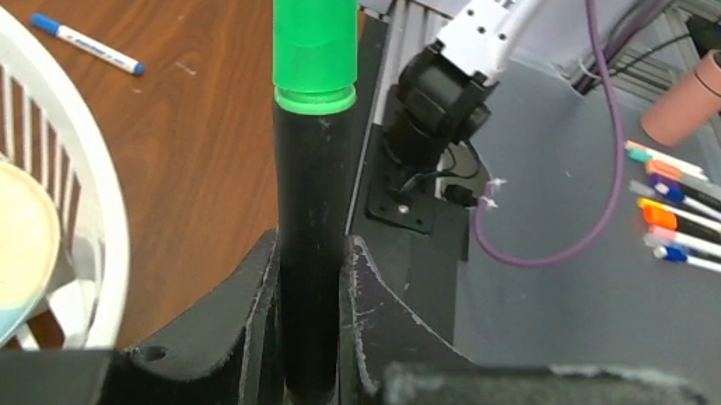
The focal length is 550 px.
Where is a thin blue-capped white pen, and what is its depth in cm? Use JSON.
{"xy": [88, 42], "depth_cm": 55.4}
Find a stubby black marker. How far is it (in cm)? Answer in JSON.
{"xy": [310, 217], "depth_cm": 11.0}
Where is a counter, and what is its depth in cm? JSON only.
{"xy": [210, 23], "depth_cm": 64.6}
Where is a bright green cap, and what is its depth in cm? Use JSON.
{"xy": [315, 2], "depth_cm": 9.4}
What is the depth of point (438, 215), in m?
0.571
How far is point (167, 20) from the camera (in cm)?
62.5
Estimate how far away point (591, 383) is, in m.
0.033
